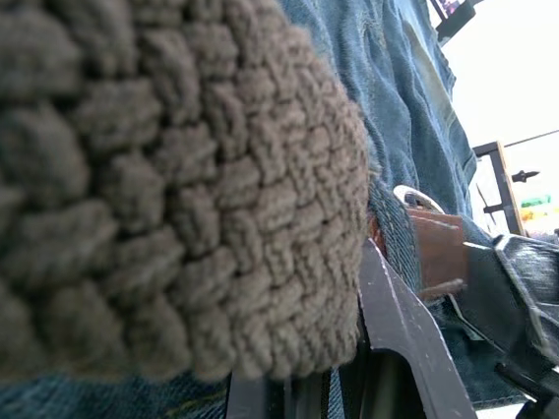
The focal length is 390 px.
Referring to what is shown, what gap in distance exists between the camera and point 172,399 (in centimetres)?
9.2

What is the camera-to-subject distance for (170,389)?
9.2 cm

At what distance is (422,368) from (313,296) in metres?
0.021

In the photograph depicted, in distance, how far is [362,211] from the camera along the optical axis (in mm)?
68

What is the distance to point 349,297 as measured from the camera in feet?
0.206

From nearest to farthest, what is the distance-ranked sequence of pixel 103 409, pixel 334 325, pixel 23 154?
1. pixel 23 154
2. pixel 334 325
3. pixel 103 409

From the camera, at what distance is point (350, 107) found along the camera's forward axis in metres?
0.068

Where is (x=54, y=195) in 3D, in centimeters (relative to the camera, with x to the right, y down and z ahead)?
(-2.4, -0.2, 4.1)

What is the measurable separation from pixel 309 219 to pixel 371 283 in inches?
0.85

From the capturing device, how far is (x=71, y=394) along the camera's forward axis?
77 millimetres

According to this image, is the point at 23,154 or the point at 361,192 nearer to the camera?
the point at 23,154

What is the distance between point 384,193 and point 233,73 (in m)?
0.067

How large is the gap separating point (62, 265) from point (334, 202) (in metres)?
0.038

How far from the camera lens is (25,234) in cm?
4.1

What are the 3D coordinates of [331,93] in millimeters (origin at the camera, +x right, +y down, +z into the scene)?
(8, -19, 64)

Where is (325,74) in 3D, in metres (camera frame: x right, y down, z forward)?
(0.007, -0.022, 0.063)

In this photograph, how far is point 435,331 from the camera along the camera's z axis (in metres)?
0.066

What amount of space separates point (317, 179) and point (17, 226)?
0.039 meters

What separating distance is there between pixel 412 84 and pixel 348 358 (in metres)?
0.260

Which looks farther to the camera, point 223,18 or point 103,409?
point 103,409

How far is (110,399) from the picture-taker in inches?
3.23

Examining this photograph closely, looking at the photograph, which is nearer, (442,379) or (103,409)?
(442,379)

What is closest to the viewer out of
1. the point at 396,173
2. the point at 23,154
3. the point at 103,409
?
the point at 23,154
